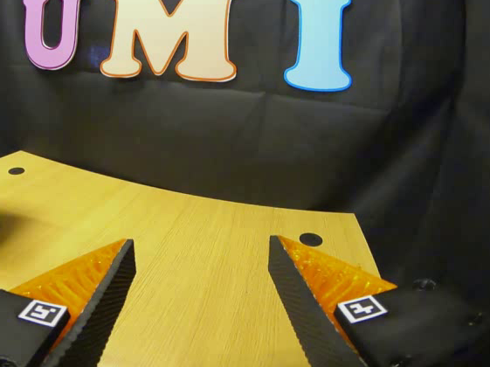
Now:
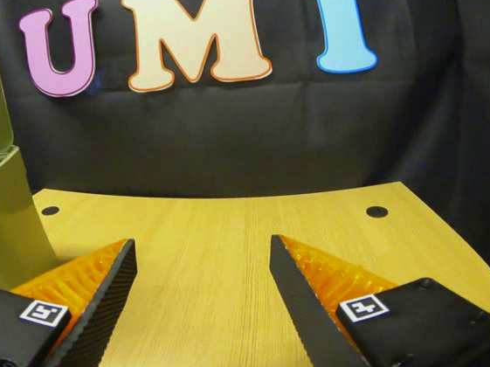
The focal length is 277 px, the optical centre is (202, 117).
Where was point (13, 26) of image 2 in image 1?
[18, 0]
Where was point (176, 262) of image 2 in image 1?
[90, 237]
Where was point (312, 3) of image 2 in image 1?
[293, 13]
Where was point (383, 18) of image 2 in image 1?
[368, 39]
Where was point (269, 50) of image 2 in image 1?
[237, 55]
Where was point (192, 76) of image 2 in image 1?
[157, 69]
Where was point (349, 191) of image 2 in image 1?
[293, 212]
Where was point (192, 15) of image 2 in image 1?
[169, 10]
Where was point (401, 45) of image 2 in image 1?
[383, 70]
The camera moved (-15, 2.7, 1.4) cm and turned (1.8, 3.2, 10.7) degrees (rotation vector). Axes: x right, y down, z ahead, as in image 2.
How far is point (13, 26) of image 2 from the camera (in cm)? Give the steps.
Match in image 1: (18, 0)
Lens distortion: too large to triangulate
Depth: about 70.5 cm
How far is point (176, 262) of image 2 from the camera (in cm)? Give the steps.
Match in image 1: (90, 237)
Lens distortion: too large to triangulate
Depth: about 45.0 cm
